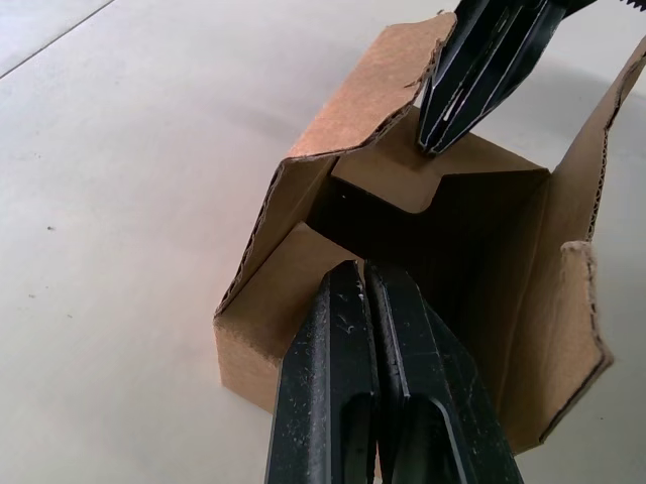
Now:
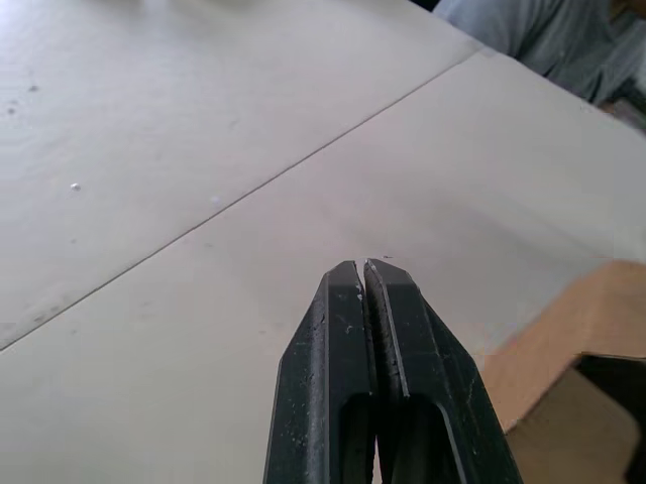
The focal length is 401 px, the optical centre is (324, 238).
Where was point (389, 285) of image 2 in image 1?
on the gripper
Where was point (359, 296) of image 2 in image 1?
on the gripper
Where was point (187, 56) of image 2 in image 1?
out of view
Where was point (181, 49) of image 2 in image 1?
out of view
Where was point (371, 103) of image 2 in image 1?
out of view
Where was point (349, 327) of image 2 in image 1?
on the gripper
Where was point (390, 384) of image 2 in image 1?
on the gripper
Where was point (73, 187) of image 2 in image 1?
out of view
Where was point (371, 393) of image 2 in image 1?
on the gripper
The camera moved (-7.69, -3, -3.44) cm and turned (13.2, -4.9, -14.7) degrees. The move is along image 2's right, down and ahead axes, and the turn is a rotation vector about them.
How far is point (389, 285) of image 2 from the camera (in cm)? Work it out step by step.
In image 1: it moves with the camera, so can't triangulate
Estimated depth ≈ 7.5 cm
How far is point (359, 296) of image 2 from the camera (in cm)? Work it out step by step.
In image 1: it moves with the camera, so can't triangulate
Estimated depth ≈ 7.5 cm
